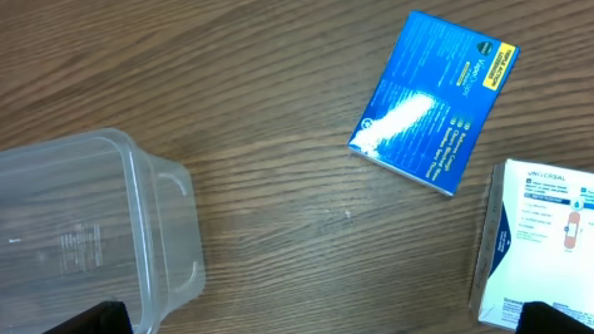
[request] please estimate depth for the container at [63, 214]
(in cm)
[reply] 35.7
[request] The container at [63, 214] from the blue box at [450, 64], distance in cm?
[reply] 34.5
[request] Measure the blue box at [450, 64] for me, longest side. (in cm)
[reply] 11.1
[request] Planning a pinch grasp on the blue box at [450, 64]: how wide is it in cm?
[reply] 7.7
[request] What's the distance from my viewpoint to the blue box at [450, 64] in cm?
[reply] 28.6
